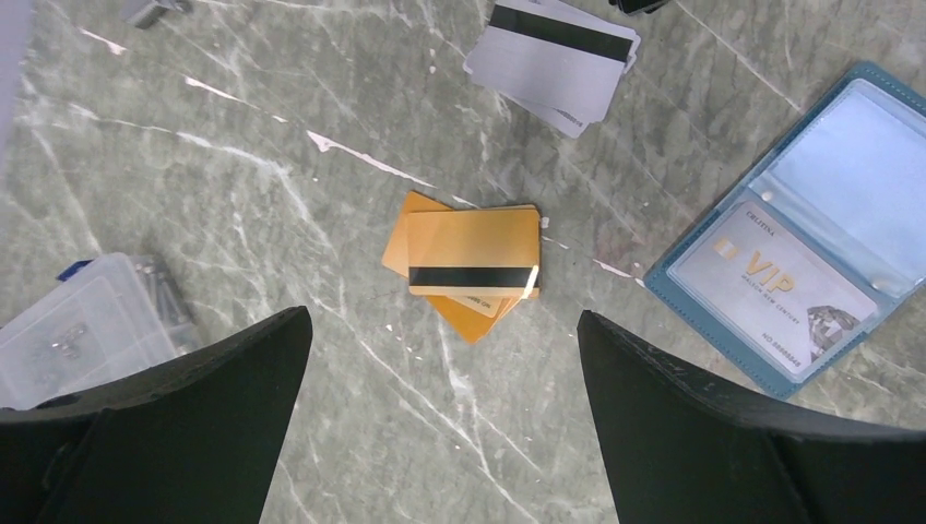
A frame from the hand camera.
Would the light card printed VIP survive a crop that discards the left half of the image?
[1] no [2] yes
[2]
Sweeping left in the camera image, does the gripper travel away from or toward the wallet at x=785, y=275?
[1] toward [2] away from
[2]
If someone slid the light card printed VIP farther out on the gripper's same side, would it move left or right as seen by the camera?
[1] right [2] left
[1]
